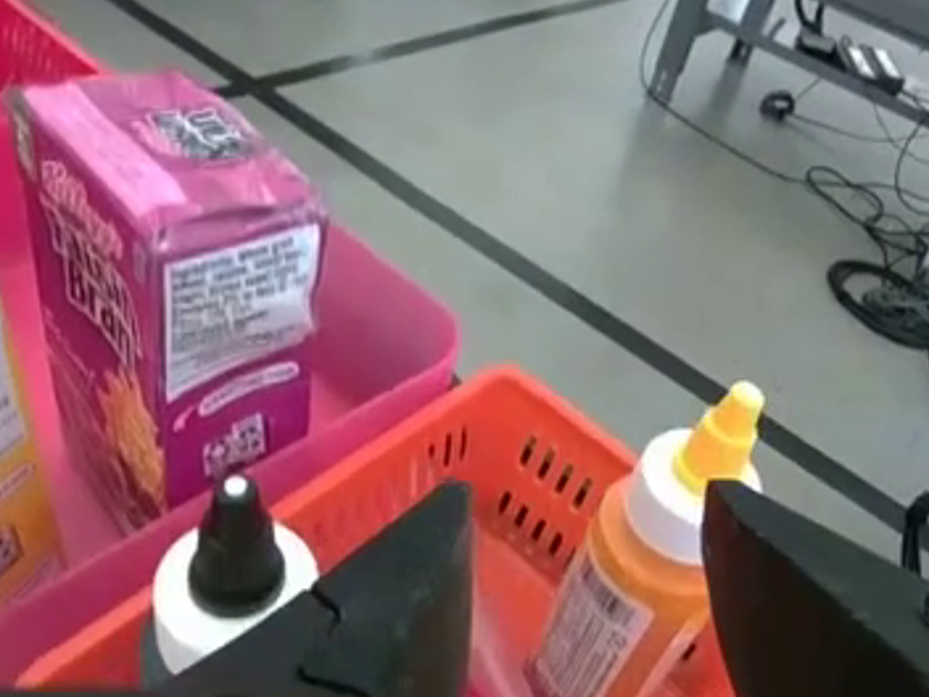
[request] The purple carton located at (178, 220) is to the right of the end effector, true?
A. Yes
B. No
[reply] B
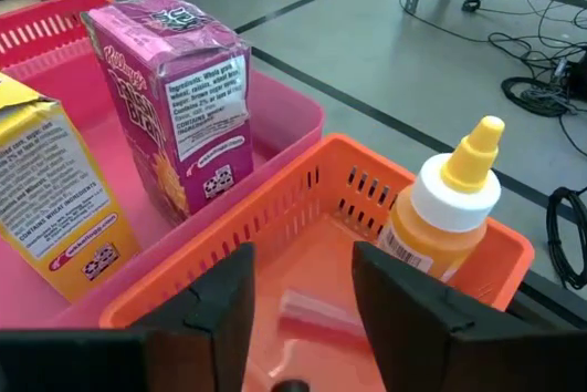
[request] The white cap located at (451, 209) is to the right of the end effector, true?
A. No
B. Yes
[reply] B
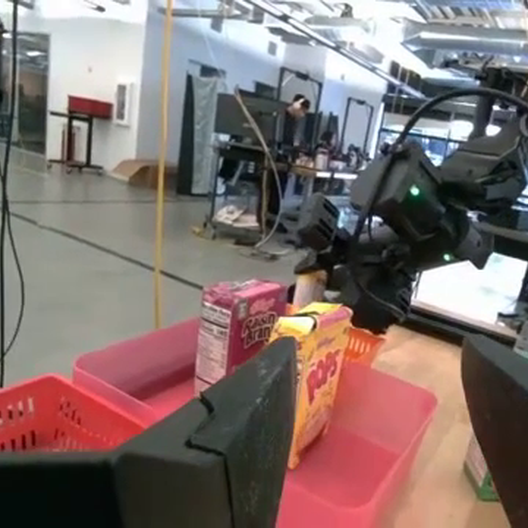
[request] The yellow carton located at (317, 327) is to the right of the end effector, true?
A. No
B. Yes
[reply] A
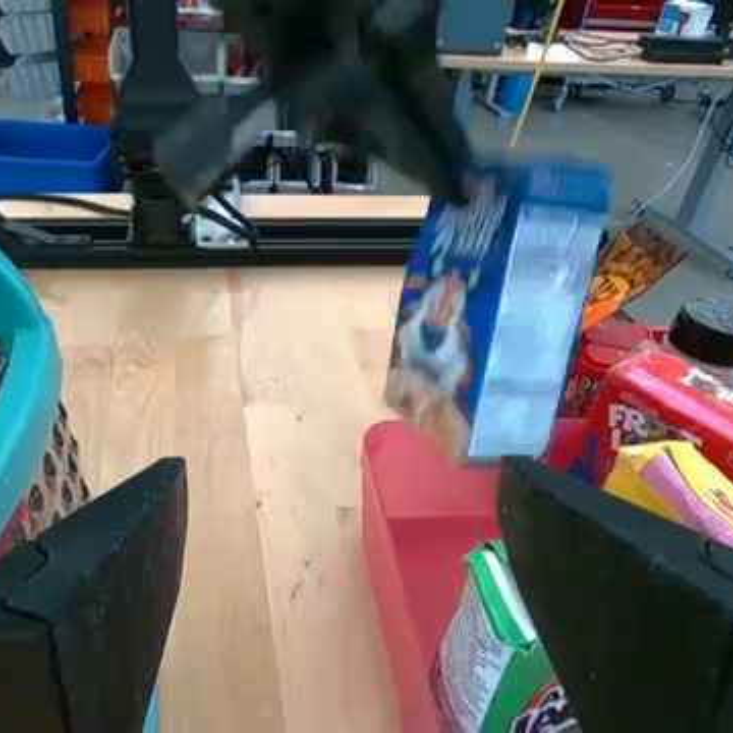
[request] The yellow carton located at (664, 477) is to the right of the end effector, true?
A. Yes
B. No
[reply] A
